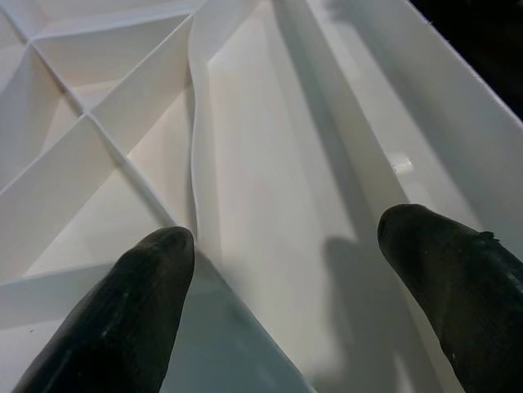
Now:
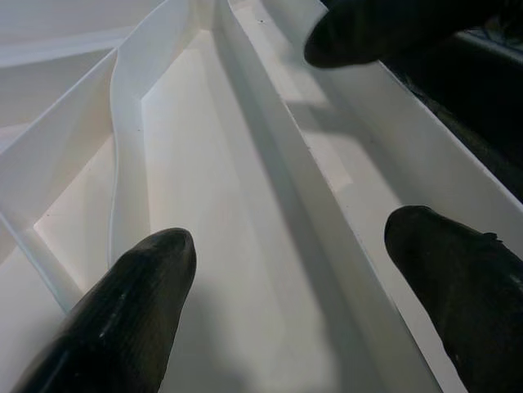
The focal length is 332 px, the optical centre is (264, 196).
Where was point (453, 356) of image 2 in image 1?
on the gripper
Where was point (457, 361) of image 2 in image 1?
on the gripper
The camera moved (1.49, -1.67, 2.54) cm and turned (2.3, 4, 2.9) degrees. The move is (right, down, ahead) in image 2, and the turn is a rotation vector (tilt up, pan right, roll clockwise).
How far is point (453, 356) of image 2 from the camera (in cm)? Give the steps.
Same point in image 1: it moves with the camera, so can't triangulate
Estimated depth: about 7.1 cm
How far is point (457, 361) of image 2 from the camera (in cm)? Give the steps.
Same point in image 1: it moves with the camera, so can't triangulate
Estimated depth: about 7.0 cm
